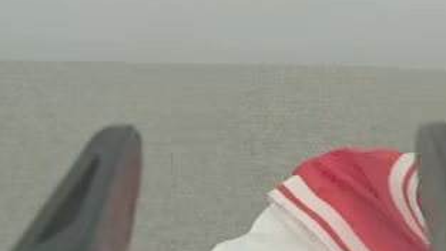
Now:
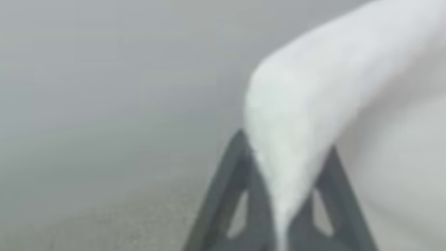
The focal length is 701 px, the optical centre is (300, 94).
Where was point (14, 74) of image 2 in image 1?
out of view
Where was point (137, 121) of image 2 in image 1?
[78, 50]
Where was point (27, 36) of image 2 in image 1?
out of view
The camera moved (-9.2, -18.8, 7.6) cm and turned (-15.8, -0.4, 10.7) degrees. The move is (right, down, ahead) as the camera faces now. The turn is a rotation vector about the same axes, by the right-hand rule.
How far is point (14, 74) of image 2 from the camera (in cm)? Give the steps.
Match in image 1: out of view, so can't triangulate
Depth ~ 46.3 cm
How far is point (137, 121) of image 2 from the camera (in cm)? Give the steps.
Match in image 1: (78, 50)
Lens distortion: small
Without the rotation = (78, 50) rotated by (15.8, 0.4, -10.7) degrees = (50, -106)
Disparity in y = -106 - 121 = -227 px
Pixels from centre = -106 - 94 = -200 px
Depth = (focal length * move down - pixels from centre * move ahead) / disparity = (701 * (-18.8) - (-200) * 7.6) / (-227) = (-13178.8 - (-1520)) / (-227) = -11658.8 / (-227) = 51.4 cm
